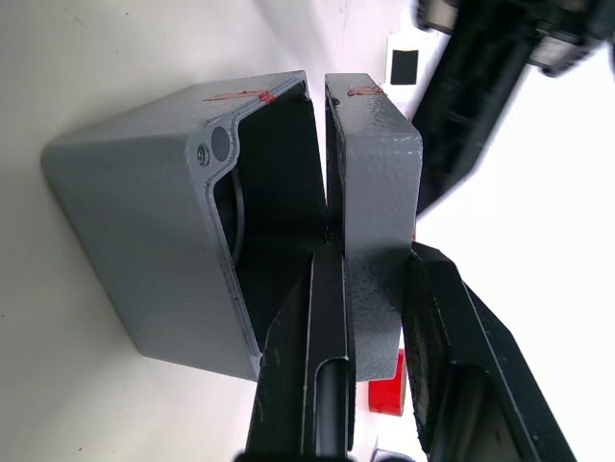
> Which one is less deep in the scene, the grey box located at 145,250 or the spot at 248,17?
the grey box located at 145,250
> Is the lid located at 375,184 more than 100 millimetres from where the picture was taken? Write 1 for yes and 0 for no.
0
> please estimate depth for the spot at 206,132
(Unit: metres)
0.077 metres
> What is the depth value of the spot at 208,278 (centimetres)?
8.8 centimetres
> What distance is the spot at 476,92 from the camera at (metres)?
0.111 metres
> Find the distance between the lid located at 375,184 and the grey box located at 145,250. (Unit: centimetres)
5.5 centimetres
